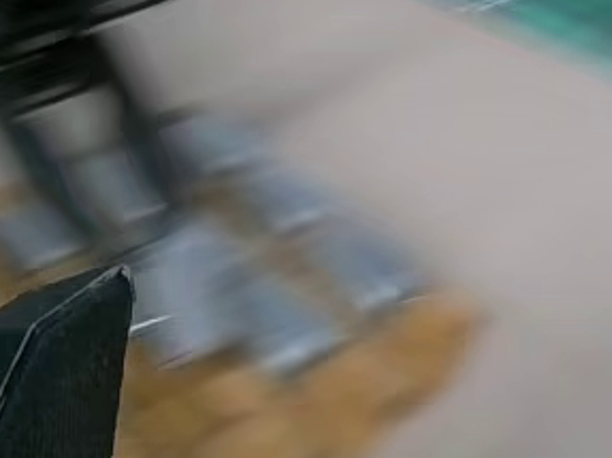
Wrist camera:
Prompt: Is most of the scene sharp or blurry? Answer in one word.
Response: Blurry

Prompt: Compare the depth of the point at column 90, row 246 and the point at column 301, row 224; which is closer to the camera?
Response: the point at column 90, row 246

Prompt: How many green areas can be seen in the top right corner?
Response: just one

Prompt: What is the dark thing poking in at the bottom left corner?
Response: a black gripper finger

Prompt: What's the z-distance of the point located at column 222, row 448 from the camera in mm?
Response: 271 mm

